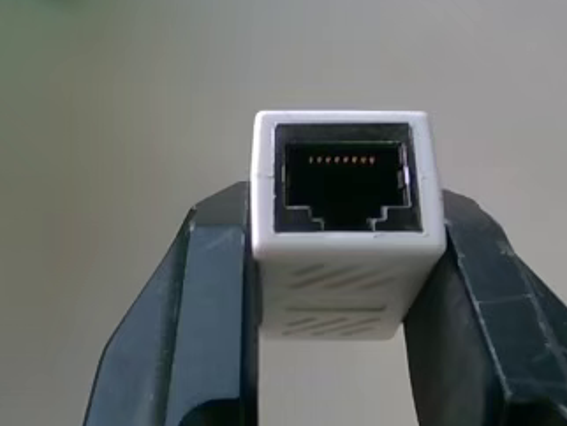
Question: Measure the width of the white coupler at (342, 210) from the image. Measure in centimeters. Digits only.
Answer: 2.1

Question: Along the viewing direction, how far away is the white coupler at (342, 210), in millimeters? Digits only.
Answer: 80

